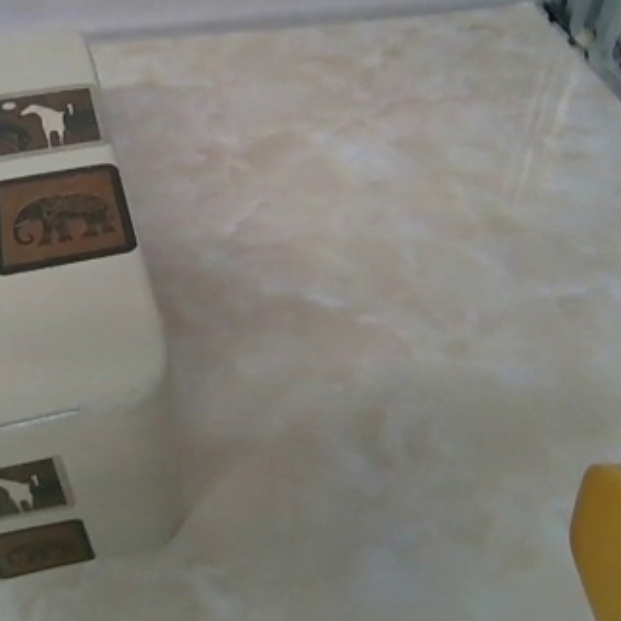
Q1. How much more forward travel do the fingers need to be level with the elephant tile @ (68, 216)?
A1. Close to 12.8 cm.

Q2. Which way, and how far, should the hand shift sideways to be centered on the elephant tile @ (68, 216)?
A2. That's 3.7 cm left.

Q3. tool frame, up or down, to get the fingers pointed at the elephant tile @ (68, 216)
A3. Go down.

